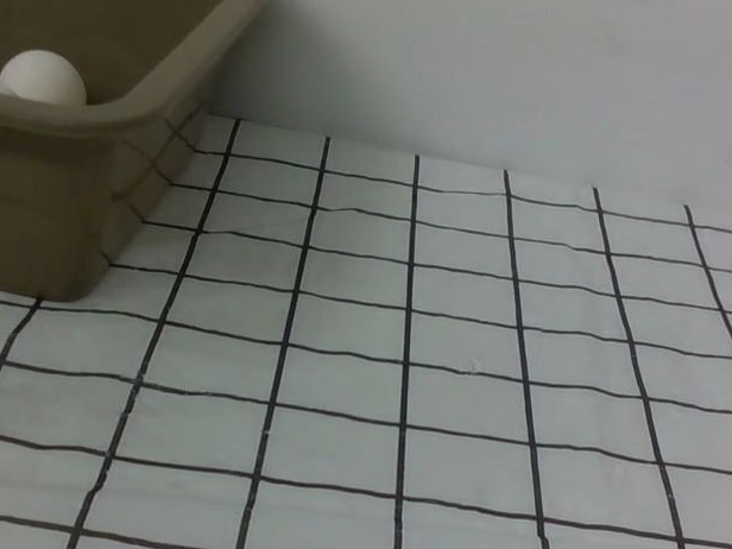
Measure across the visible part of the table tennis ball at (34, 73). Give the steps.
Actual size ≈ 3.6 cm
Edges: (3, 68), (83, 83)
Apparent size = sqrt((83 - 3)^2 + (83 - 68)^2) = 81 px
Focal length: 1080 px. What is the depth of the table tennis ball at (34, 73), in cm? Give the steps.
Depth = focal length * actual size / apparent size = 1080 * 3.6 / 81 = 48.0 cm
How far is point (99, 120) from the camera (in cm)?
34.3
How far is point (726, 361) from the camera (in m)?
0.46
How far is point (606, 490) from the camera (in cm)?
38.0
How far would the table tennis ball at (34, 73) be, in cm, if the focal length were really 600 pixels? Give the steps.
Depth = focal length * actual size / apparent size = 600 * 3.6 / 81 = 26.7 cm
